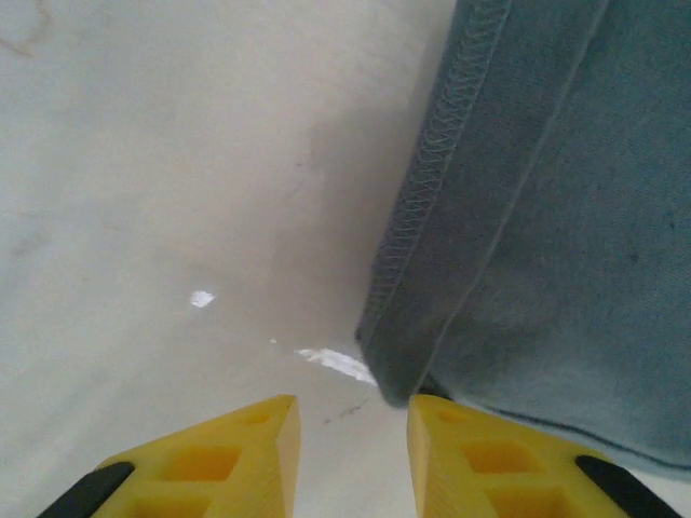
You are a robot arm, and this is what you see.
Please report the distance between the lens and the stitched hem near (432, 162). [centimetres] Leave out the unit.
10.0
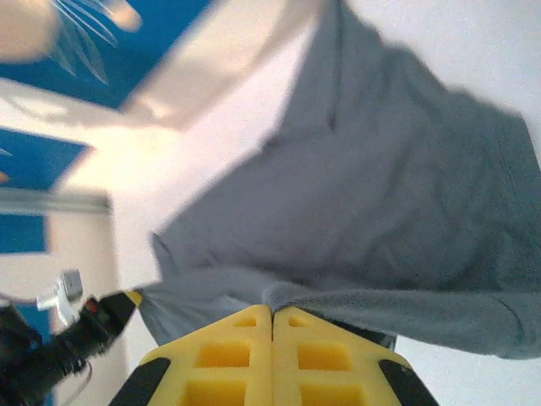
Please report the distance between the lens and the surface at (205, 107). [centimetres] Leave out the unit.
63.6
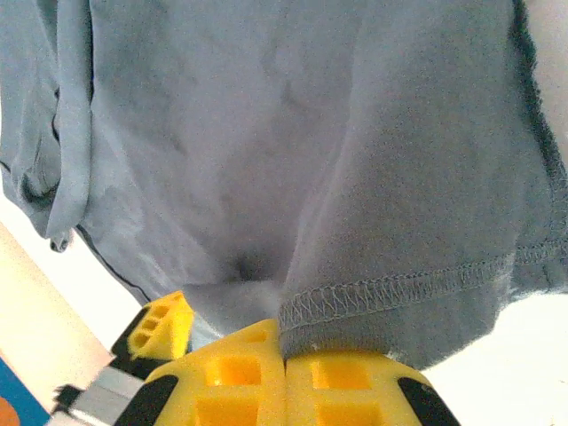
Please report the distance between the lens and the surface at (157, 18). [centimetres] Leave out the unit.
22.5
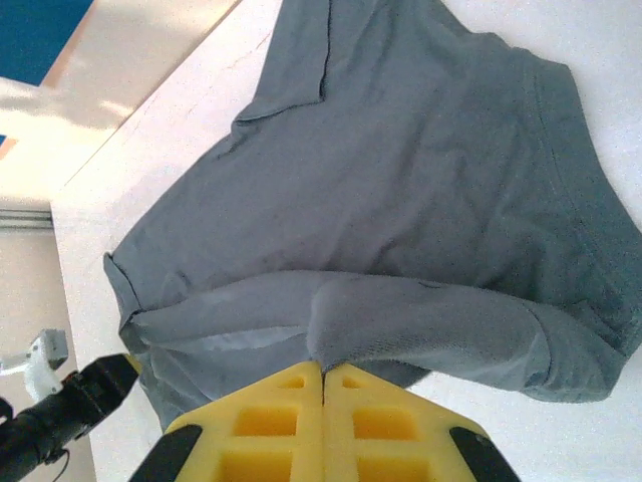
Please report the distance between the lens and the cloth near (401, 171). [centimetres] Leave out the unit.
35.0
